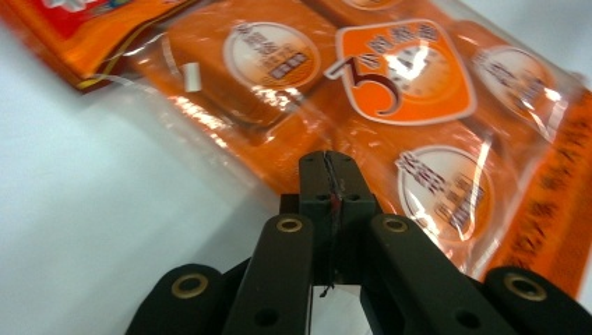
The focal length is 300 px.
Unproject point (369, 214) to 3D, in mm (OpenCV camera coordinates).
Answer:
(18, 11, 75)

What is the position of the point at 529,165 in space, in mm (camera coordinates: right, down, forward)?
(81, -1, 104)

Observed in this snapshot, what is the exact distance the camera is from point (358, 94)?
0.10 meters

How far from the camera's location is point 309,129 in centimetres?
9.9

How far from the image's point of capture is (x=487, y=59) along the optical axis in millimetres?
120

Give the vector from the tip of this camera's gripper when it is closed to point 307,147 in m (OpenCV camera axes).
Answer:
(-0.006, -0.014, -0.015)

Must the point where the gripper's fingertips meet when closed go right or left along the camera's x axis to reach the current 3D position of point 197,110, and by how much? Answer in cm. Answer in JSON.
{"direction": "left", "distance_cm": 4.2}

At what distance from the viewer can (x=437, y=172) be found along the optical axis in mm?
94

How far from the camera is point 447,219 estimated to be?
8.9cm

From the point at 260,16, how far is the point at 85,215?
0.306ft

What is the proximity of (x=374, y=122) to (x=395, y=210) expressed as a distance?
1.16 inches

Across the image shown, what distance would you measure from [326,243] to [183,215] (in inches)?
2.31

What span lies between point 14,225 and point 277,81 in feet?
0.32

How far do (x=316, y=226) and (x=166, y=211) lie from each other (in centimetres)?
6.1

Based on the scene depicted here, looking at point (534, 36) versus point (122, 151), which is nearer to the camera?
point (122, 151)

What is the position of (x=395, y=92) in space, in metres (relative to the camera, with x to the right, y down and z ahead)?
(0.034, -0.026, 0.104)

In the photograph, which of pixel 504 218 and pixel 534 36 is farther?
pixel 534 36

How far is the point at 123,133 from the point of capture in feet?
0.39

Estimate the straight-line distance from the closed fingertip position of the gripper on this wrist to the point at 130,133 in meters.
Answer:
0.08

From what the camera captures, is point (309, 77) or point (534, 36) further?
point (534, 36)

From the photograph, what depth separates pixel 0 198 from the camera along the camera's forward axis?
10.1 cm

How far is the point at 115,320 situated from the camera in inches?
3.69

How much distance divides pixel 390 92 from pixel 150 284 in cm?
10.3

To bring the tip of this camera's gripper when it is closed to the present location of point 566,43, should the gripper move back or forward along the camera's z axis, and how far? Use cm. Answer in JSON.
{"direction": "forward", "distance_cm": 7.8}

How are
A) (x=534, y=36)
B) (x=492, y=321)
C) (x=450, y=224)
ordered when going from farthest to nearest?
1. (x=534, y=36)
2. (x=450, y=224)
3. (x=492, y=321)

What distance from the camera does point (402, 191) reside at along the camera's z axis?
91 millimetres

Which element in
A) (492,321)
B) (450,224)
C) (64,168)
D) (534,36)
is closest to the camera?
(492,321)
